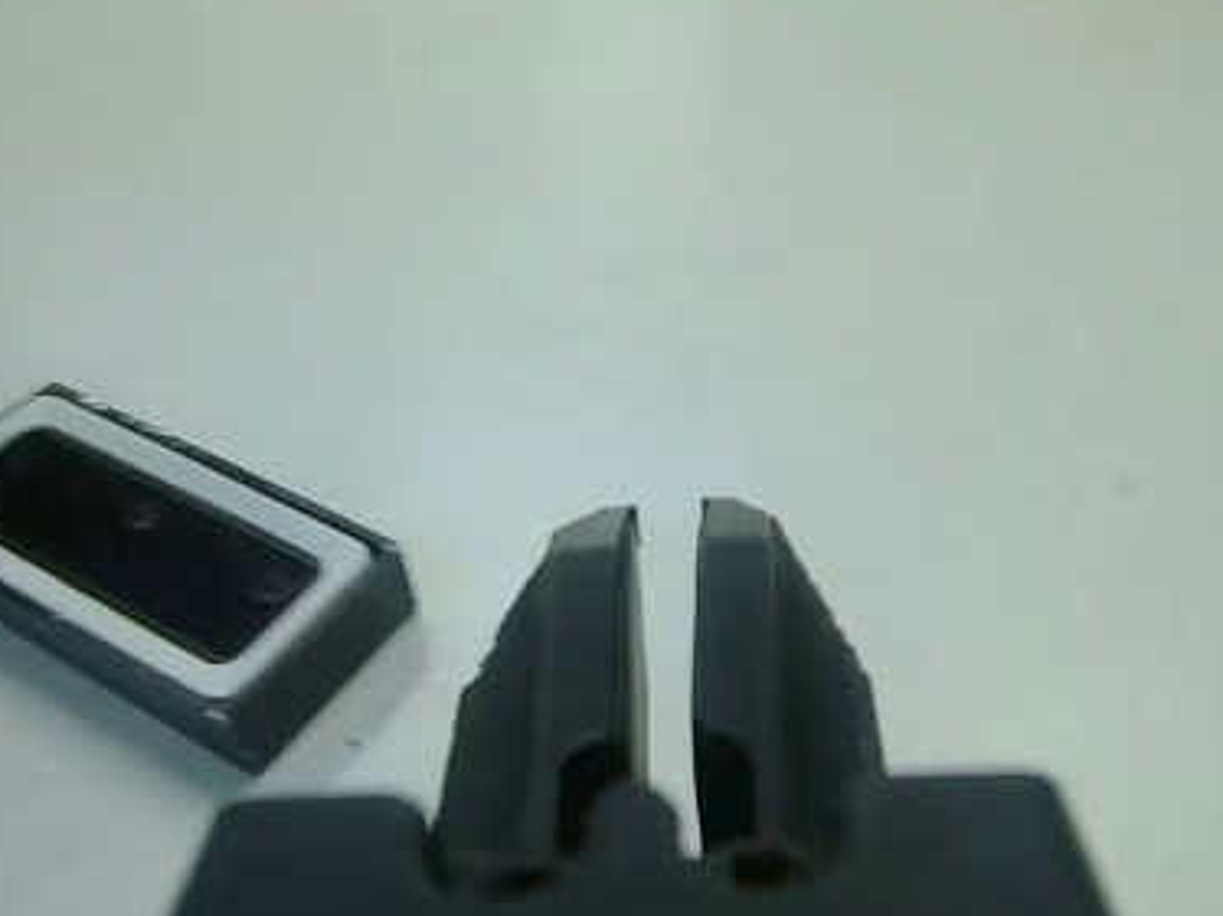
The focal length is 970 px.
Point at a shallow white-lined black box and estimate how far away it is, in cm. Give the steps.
Pixel: (214, 593)
Edges: (81, 664), (205, 453)
Span in the image = sqrt((205 - 81)**2 + (664 - 453)**2) = 245 px
Actual span ~ 5.2 cm
Depth = focal length * actual span / span in the image = 970 * 5.2 / 245 = 20.6 cm
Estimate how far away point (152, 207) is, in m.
0.331
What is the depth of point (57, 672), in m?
0.203
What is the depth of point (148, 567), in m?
0.197
